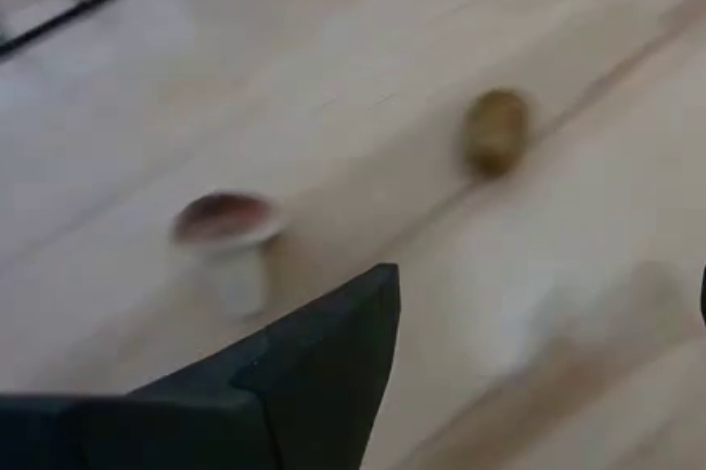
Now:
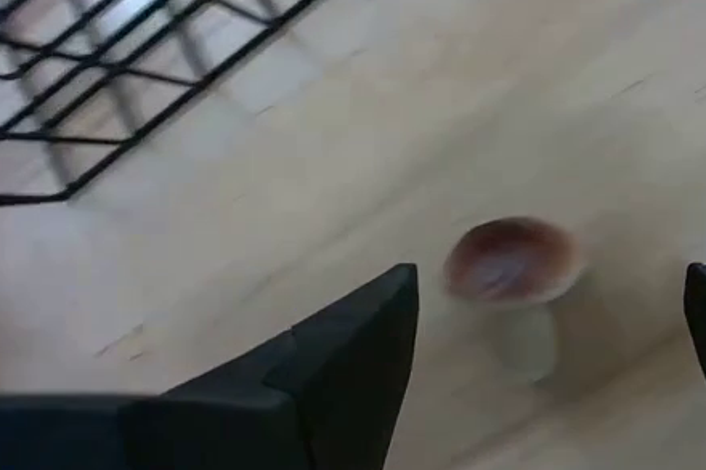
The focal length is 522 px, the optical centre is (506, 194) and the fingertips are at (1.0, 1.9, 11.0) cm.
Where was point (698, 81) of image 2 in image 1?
[368, 102]
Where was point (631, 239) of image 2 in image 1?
[322, 203]
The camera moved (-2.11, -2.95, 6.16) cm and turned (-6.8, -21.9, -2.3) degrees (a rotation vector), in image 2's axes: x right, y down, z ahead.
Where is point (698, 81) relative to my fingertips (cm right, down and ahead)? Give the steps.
Match in image 1: (368, 102)
Lens distortion: small
Corrected for the turn = (368, 102) rotated by (6.8, 21.9, 2.3) degrees = (575, 37)
Shift in x = 575 - 698 = -123 px
Pixels from centre = 575 - 506 = 69 px
Depth = (focal length · move right - pixels from centre · move ahead) / shift = (522 · (-2.11) - 69 · 6.16) / (-123) = (-1101.42 - 425.04) / (-123) = -1526.46 / (-123) = 12.4 cm
Right of the camera = (x - centre x) · depth / focal length = (698 - 506) · 12.4 / 522 = 4.6 cm
Down from the camera = (y - centre y) · depth / focal length = (81 - 194) · 12.4 / 522 = -2.7 cm
Offset = (right, down, depth) - fingertips = (4.6, -2.7, 12.4) - (1.0, 1.9, 11.0) = (3.6, -4.6, 1.4) cm
Between the fingers? no
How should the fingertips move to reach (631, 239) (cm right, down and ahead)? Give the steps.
Match in image 1: (322, 203)
Lens distortion: small
Corrected for the turn = (322, 203) rotated by (6.8, 21.9, 2.3) degrees = (529, 138)
Shift in x = 529 - 631 = -102 px
Pixels from centre = 529 - 506 = 23 px
Depth = (focal length · move right - pixels from centre · move ahead) / shift = (522 · (-2.11) - 23 · 6.16) / (-102) = (-1101.42 - 141.68) / (-102) = -1243.1 / (-102) = 12.2 cm
Right of the camera = (x - centre x) · depth / focal length = (631 - 506) · 12.2 / 522 = 2.9 cm
Down from the camera = (y - centre y) · depth / focal length = (239 - 194) · 12.2 / 522 = 1.1 cm
Offset = (right, down, depth) - fingertips = (2.9, 1.1, 12.2) - (1.0, 1.9, 11.0) = (1.9, -0.8, 1.2) cm
Between the fingers? maybe
